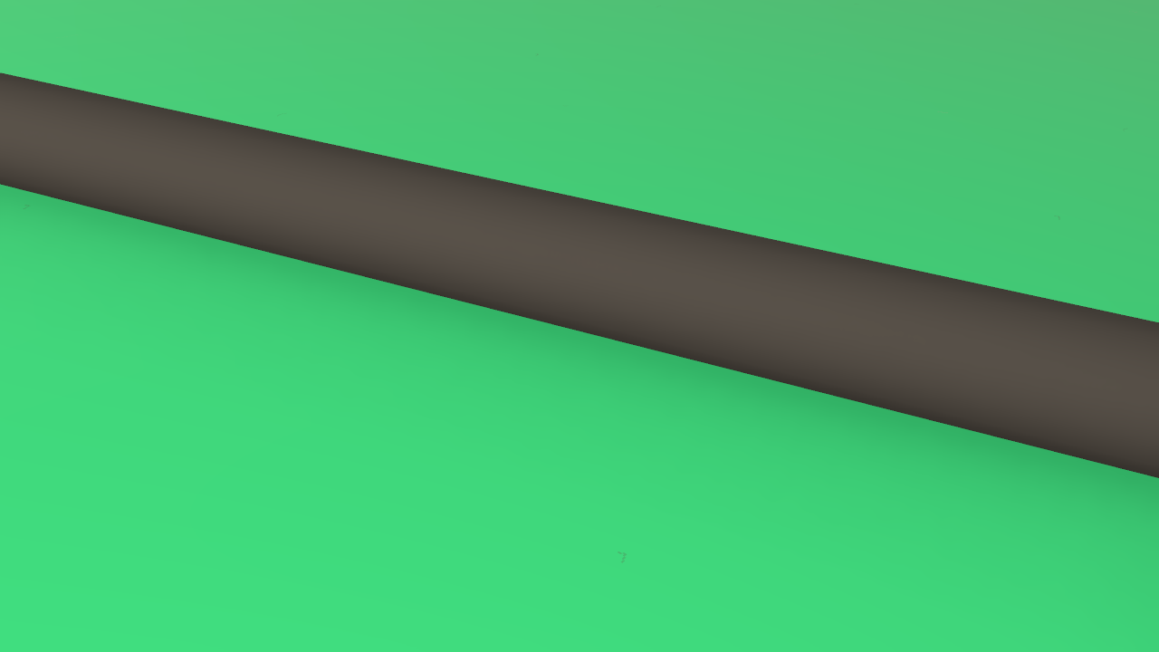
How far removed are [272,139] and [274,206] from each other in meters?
0.016

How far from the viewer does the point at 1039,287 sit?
0.257 m

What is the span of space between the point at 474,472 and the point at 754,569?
0.047 meters

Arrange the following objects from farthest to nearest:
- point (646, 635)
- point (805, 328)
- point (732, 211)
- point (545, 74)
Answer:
point (545, 74) > point (732, 211) > point (805, 328) > point (646, 635)

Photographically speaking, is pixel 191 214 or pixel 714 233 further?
pixel 191 214

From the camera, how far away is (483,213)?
22.1cm

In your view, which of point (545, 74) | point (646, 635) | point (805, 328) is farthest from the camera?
point (545, 74)

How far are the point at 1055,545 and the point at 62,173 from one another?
206 millimetres

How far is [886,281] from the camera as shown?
20.1cm

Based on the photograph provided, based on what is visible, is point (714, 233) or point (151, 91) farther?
point (151, 91)

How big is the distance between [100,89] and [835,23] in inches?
9.87

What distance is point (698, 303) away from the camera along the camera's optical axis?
20.7cm

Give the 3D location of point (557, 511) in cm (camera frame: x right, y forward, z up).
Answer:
(-0.3, 18.3, -2.8)

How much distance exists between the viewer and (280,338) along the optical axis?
22.4 centimetres

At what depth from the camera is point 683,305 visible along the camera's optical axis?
8.20 inches

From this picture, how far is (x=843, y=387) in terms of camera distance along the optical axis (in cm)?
20.4

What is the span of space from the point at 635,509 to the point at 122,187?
134 mm

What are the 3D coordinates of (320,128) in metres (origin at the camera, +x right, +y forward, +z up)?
(-0.069, 0.318, 0.053)

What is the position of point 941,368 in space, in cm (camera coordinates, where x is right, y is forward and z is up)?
(5.9, 19.4, -0.7)

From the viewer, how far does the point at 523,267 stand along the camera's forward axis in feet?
0.715

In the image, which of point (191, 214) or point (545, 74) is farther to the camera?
point (545, 74)

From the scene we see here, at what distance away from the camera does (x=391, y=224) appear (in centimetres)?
22.6

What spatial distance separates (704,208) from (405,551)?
0.138 m
